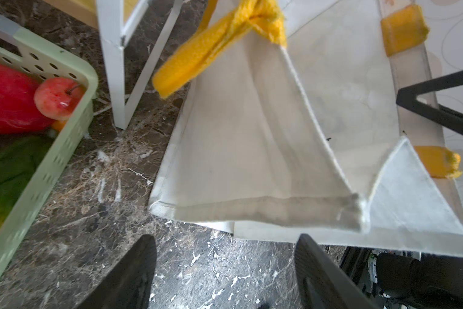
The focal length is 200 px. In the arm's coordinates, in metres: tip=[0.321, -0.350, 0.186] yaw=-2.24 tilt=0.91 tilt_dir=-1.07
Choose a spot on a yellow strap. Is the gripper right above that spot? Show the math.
Yellow strap: pixel (256, 15)
Going straight down, the gripper lands at: (157, 226)
Gap right in the picture ≈ -0.004 m
Gap up in the picture ≈ 0.089 m
Picture right, in the arm's axes = (cos(yaw), sin(yaw)) = (cos(-2.24), sin(-2.24)) = (-0.620, -0.784)
Picture up, in the arm's axes = (-sin(yaw), cos(yaw)) = (0.784, -0.620)
Move = gap right × picture right + gap up × picture up = -0.004 × (-0.620, -0.784) + 0.089 × (0.784, -0.620) = (0.072, -0.052) m
Target = tip + move = (0.321, -0.350) + (0.072, -0.052) = (0.393, -0.402) m
Distance to move = √(0.072² + (-0.052)²) = 0.089 m
Lined up (within 0.02 m)? 0.089 ≥ 0.02, so no
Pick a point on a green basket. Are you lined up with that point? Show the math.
Green basket: pixel (43, 59)
Going straight down, the gripper lands at: (157, 226)
Gap right in the picture ≈ -0.116 m
Gap up in the picture ≈ 0.125 m
Picture right, in the arm's axes = (cos(yaw), sin(yaw)) = (cos(-2.24), sin(-2.24)) = (-0.620, -0.784)
Picture up, in the arm's axes = (-sin(yaw), cos(yaw)) = (0.784, -0.620)
Move = gap right × picture right + gap up × picture up = -0.116 × (-0.620, -0.784) + 0.125 × (0.784, -0.620) = (0.170, 0.013) m
Target = tip + move = (0.321, -0.350) + (0.170, 0.013) = (0.491, -0.337) m
Distance to move = √(0.170² + 0.013²) = 0.170 m
Lined up (within 0.02 m)? 0.170 ≥ 0.02, so no
